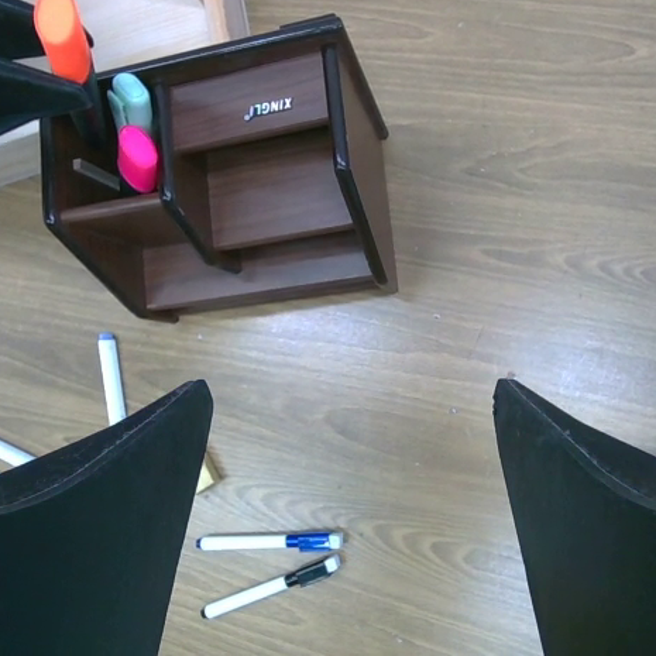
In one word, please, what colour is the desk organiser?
Brown
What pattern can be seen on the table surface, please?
A wood-grain pattern
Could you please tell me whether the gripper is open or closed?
It is open
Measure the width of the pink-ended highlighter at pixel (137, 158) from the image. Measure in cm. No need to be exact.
Around 2 centimetres.
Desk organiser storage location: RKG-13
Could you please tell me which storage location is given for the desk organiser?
The storage location for the desk organiser is RKG-13.
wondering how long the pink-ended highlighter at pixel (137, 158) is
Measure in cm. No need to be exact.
Around 4 centimetres.
